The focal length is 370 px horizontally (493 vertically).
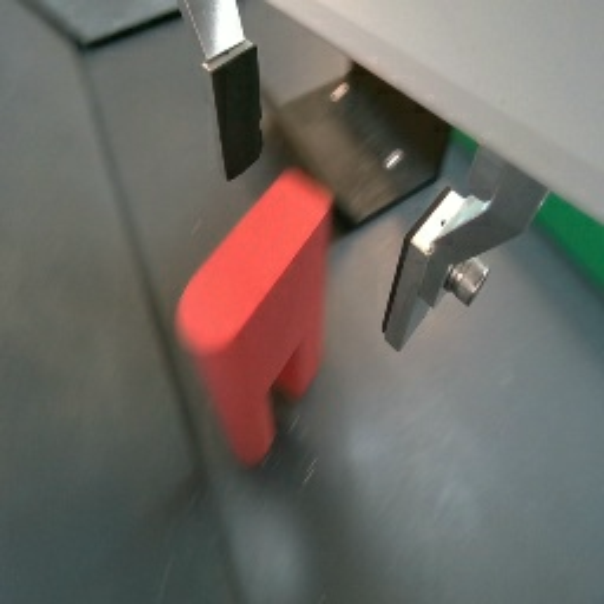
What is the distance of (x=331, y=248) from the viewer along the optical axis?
0.258m

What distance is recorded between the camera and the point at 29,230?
20.3cm

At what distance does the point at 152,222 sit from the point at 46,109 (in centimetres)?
10.5

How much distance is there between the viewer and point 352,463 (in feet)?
0.646

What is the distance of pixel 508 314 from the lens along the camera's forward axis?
0.233m

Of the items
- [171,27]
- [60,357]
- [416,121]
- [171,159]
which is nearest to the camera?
[60,357]

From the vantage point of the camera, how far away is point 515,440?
0.199 meters

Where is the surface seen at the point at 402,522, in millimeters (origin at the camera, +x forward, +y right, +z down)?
(184, 54, 83)

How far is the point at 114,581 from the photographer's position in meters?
0.136

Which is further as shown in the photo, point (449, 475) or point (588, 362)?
point (588, 362)

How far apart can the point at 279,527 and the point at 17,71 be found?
1.026 ft

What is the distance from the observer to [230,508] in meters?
0.189

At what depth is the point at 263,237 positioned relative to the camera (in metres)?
0.131

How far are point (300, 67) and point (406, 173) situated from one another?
14.6 centimetres

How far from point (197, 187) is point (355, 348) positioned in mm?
157

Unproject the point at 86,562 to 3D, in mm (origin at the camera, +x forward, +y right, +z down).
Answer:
(134, -77, 72)

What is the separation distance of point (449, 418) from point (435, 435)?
0.038 ft

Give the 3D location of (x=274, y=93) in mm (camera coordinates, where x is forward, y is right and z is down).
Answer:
(337, -19, -144)

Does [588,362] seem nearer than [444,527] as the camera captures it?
No

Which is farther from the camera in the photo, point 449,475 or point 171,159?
point 171,159

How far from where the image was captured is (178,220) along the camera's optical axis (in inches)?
10.80

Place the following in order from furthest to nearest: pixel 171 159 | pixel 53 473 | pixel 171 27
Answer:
pixel 171 27 → pixel 171 159 → pixel 53 473
